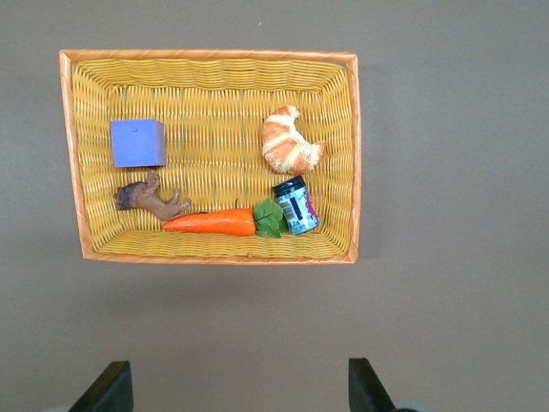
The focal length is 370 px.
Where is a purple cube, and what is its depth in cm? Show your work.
Pixel: (137, 138)
Edge pixels: (137, 119), (139, 166)
Size in the image = √((139 - 137)² + (166 - 119)²) = 47 px
Actual size ≈ 6.3 cm
Depth = focal length · actual size / size in the image = 370 · 6.3 / 47 = 49.6 cm
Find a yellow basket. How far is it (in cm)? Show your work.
Pixel: (212, 95)
Edge pixels: (70, 157), (360, 157)
Size in the image = 360 - 70 = 290 px
Actual size ≈ 38.9 cm
Depth = focal length · actual size / size in the image = 370 · 38.9 / 290 = 49.6 cm
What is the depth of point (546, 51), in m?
0.535
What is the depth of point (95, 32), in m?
0.535
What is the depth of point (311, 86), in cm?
52.6
